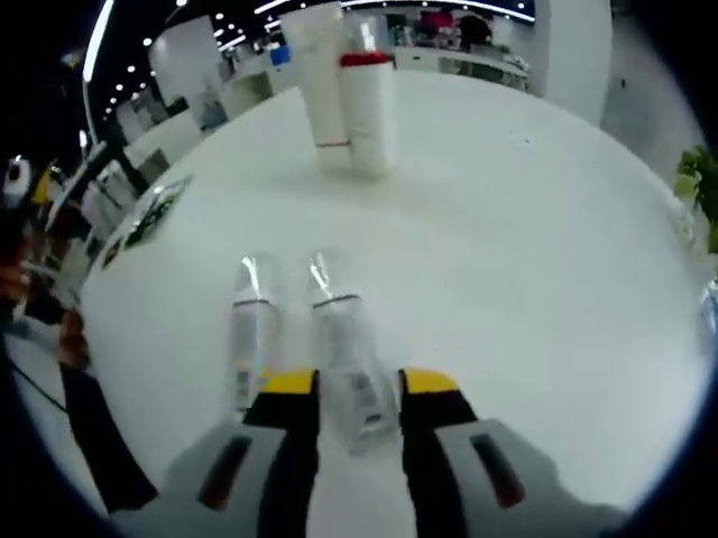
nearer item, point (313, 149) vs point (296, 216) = point (296, 216)
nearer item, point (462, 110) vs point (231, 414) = point (231, 414)
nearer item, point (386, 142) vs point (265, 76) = point (386, 142)
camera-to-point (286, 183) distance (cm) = 24.4
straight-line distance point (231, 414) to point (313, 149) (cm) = 30.7
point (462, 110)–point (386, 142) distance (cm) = 29.0
